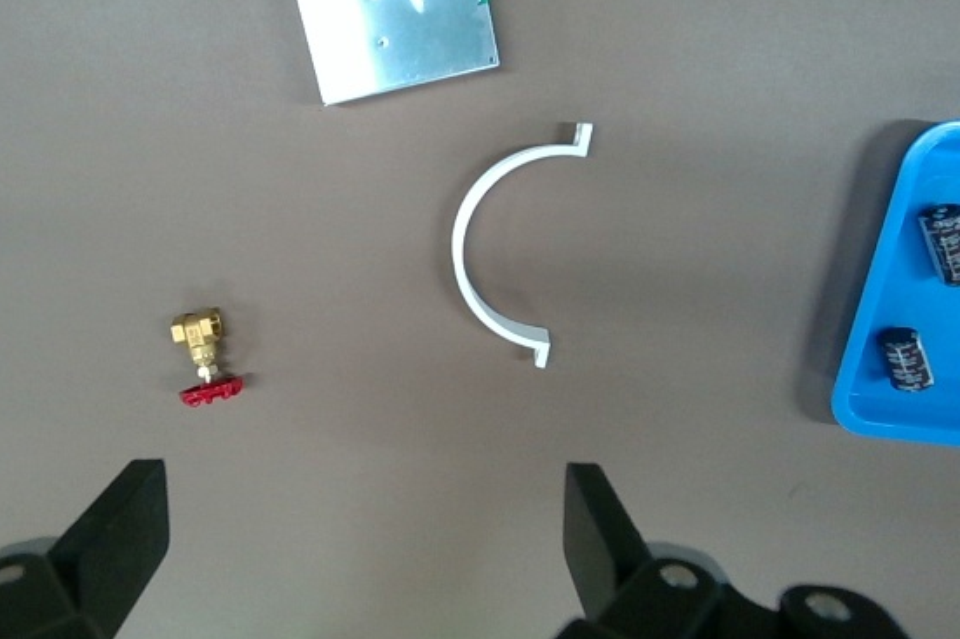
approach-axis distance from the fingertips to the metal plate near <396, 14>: 32.6 centimeters
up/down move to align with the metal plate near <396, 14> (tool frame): up: 19.5 centimeters
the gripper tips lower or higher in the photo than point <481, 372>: lower
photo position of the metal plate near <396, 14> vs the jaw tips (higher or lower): higher
